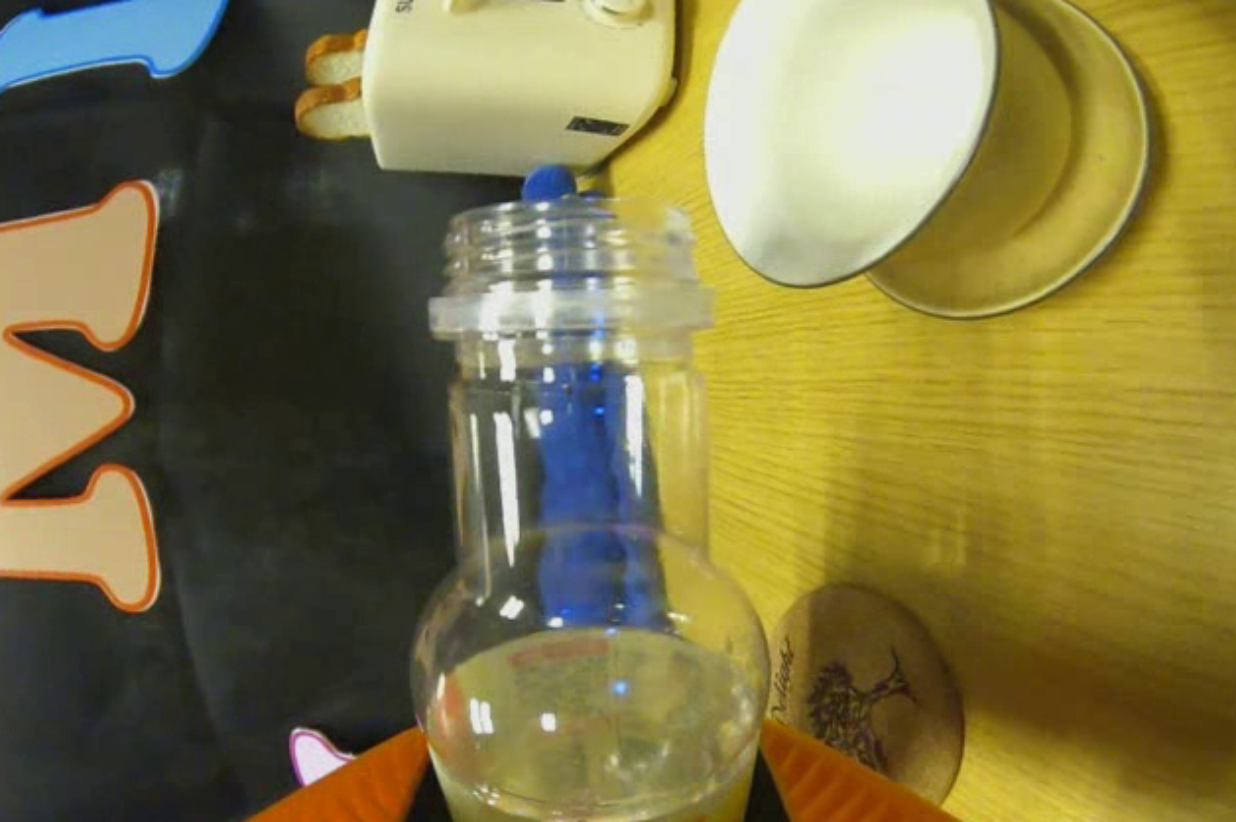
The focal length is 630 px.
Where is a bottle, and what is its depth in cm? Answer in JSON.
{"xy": [591, 655], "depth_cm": 8.3}
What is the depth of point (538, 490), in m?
0.083
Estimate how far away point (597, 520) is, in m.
0.083
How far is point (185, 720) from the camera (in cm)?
42.3
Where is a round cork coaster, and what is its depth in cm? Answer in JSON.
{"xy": [863, 681], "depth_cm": 17.2}
